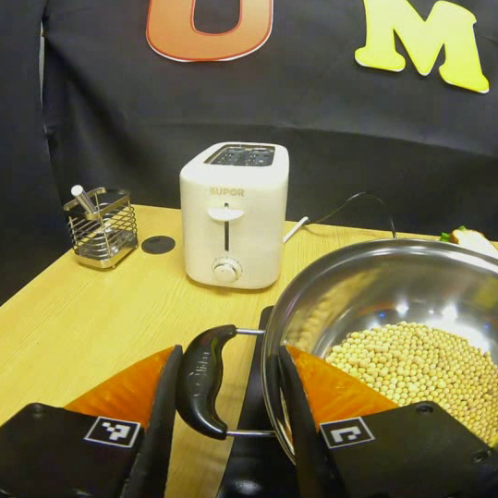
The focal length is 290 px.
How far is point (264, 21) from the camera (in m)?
0.458
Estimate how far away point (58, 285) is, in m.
0.318
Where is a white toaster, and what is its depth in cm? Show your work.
Pixel: (235, 177)
Opposite edges: (181, 211), (285, 218)
Span in the image = √((285 - 181)² + (218 - 211)²) = 104 px
Physical span ≈ 11.1 cm
Distance from the camera = focal length × physical span / span in the image = 290 × 11.1 / 104 = 31.0 cm
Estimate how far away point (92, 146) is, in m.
0.581
